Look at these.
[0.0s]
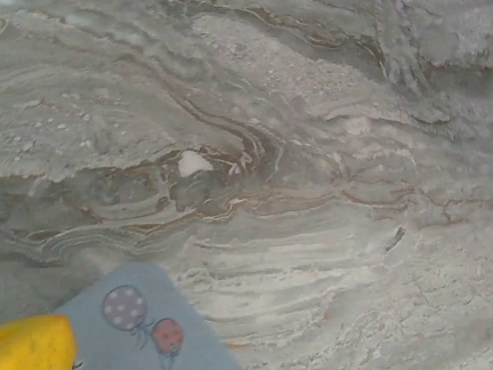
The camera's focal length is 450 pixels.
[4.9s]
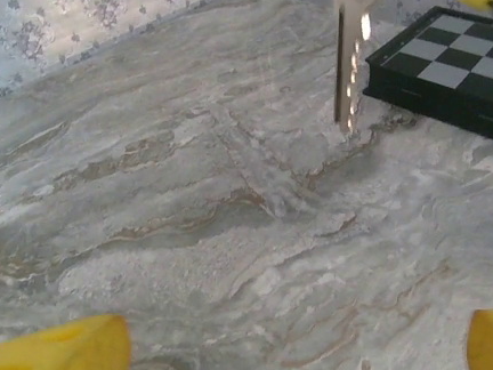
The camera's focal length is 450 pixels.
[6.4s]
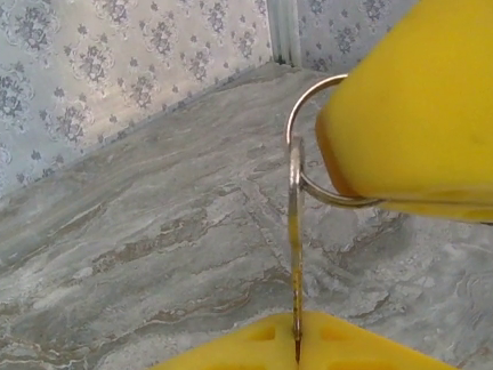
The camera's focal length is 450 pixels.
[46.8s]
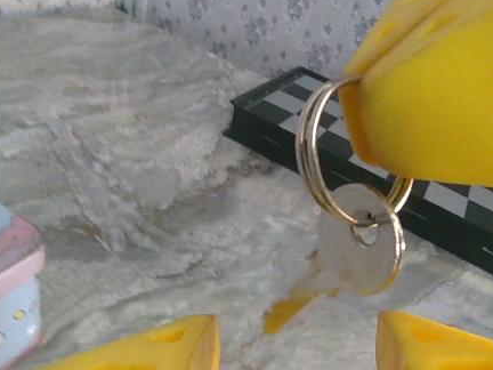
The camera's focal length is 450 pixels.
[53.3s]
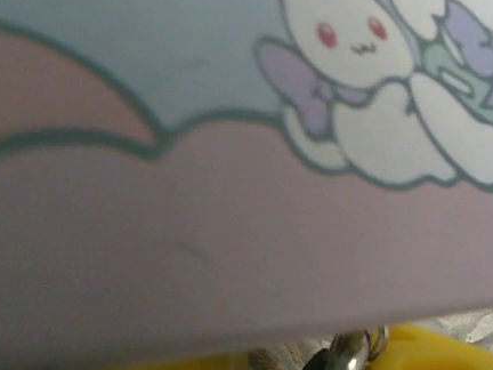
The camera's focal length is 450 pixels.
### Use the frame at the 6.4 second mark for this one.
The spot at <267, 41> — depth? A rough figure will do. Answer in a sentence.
The spot at <267, 41> appears at a camera distance of 84 centimetres.

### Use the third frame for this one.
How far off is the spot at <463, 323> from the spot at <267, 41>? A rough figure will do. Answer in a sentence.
The direct distance between the spot at <267, 41> and the spot at <463, 323> works out to 65 centimetres.

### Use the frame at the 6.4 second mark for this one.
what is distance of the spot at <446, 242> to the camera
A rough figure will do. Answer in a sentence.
Along the camera's viewing axis, the spot at <446, 242> is 39 centimetres out.

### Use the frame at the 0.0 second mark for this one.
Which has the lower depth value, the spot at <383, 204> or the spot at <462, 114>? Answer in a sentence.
The spot at <383, 204> and the spot at <462, 114> differ in depth, and the closer of them is the spot at <383, 204>.

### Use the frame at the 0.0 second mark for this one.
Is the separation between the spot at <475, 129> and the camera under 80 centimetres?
Yes.

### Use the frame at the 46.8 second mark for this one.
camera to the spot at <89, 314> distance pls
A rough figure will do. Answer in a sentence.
From the look of it, the spot at <89, 314> is 28 centimetres from the camera.

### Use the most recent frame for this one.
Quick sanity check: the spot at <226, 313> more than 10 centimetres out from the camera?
No.

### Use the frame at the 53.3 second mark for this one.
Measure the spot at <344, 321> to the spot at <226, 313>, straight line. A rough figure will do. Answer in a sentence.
The direct distance between the spot at <344, 321> and the spot at <226, 313> works out to 2 centimetres.

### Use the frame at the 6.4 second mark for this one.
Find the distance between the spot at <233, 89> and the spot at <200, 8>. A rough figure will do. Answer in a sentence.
The spot at <233, 89> and the spot at <200, 8> are 14 centimetres apart.

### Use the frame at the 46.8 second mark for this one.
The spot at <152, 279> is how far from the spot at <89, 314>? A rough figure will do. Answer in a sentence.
The distance of the spot at <89, 314> from the spot at <152, 279> is about 5 centimetres.

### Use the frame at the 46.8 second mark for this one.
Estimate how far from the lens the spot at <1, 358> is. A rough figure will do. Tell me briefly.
The spot at <1, 358> is at a depth of 25 centimetres.

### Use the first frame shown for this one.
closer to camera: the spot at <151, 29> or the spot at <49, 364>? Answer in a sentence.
Of the two, the spot at <151, 29> and the spot at <49, 364>, the one nearest the camera is the spot at <49, 364>.

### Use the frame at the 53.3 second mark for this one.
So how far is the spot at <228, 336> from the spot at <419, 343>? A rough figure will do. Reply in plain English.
Straight-line distance, the spot at <228, 336> to the spot at <419, 343>: 3 centimetres.

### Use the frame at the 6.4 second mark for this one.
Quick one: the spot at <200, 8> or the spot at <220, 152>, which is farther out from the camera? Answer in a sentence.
Measured from the camera, the farther of the spot at <220, 152> and the spot at <200, 8> is the spot at <200, 8>.

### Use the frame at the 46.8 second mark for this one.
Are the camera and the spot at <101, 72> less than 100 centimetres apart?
Yes.

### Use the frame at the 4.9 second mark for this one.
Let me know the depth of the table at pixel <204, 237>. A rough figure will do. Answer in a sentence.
The z-distance from the camera to the table at pixel <204, 237> is 35 centimetres.

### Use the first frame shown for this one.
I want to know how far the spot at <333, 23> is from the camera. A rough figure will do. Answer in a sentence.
The image puts the spot at <333, 23> at a depth of 38 centimetres.

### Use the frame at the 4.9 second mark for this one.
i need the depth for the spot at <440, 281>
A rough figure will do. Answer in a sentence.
From where the picture was taken, the spot at <440, 281> is about 31 centimetres away.

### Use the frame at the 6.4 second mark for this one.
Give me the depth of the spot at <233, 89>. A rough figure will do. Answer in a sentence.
The spot at <233, 89> lies at roughly 73 centimetres from the camera.

